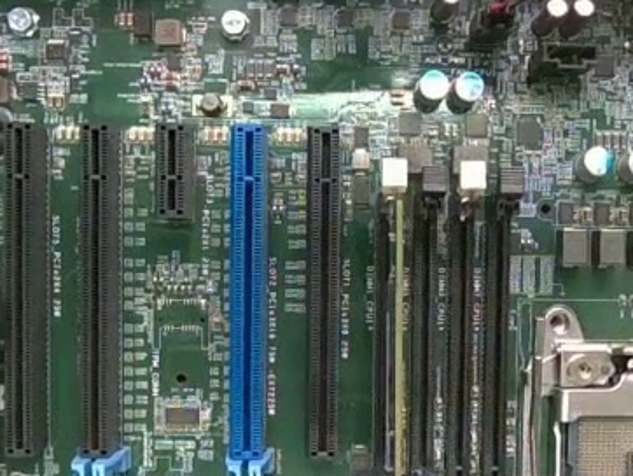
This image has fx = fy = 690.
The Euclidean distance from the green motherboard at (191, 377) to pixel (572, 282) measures 112 mm.
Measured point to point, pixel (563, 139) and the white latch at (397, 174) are 54 mm apart.
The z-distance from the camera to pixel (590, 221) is 193 mm.
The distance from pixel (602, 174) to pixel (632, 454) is 80 mm.
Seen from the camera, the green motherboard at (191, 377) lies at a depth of 195 mm.
